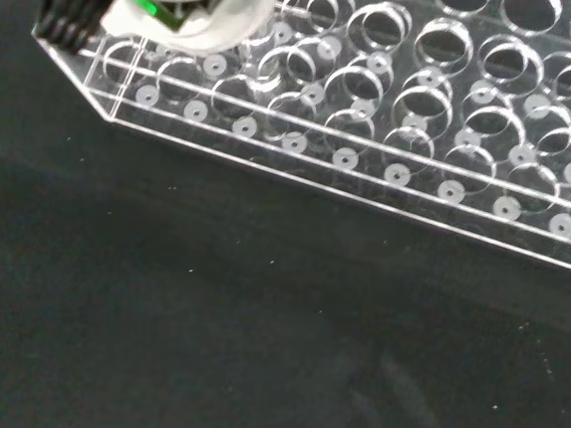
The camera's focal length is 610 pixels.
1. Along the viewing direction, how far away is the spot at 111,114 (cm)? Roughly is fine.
28 cm.
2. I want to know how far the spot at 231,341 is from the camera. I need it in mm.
255 mm.
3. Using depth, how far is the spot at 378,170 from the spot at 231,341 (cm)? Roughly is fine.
10 cm.
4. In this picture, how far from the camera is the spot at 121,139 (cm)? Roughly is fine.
28 cm.
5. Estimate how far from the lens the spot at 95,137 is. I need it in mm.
282 mm.
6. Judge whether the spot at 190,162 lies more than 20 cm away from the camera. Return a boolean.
True
